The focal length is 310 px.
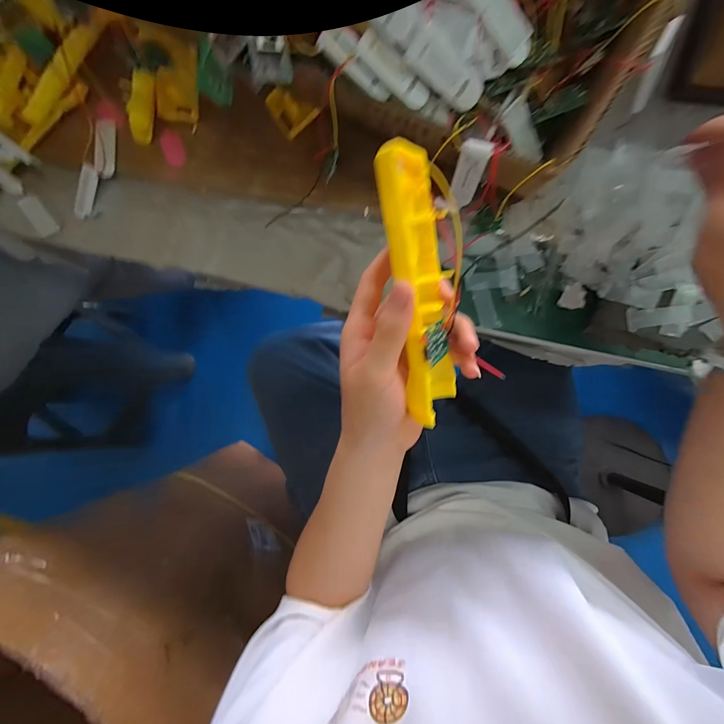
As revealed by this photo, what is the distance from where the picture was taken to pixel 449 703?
0.183 metres

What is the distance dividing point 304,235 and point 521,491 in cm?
38.4

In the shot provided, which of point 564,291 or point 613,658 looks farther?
point 564,291

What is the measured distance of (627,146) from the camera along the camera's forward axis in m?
0.272

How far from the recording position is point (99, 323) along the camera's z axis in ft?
3.606

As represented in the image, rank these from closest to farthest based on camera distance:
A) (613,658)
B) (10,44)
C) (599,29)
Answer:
(613,658) < (599,29) < (10,44)

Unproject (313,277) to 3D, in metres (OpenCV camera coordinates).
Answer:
(-0.051, -0.088, 0.325)

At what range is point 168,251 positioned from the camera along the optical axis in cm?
34.6

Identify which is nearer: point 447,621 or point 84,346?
point 447,621

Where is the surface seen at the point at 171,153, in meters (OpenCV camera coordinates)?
(-0.214, -0.234, 0.350)

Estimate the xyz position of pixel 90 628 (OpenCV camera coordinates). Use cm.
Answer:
(-31.6, 31.1, 36.4)

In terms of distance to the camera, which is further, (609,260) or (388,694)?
(609,260)

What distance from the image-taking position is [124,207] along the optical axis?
35.9 cm

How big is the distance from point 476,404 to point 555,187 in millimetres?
292

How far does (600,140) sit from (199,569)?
0.771m

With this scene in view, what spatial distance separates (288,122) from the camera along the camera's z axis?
1.065 feet

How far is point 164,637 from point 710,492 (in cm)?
60.1

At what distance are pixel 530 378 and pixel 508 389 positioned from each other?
0.117 feet

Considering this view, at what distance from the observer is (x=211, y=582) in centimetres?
51.5

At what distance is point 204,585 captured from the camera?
505 mm

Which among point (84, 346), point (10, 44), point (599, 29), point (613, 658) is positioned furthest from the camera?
point (84, 346)

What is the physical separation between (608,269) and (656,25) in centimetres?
16.7

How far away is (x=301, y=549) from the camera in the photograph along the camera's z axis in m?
0.303
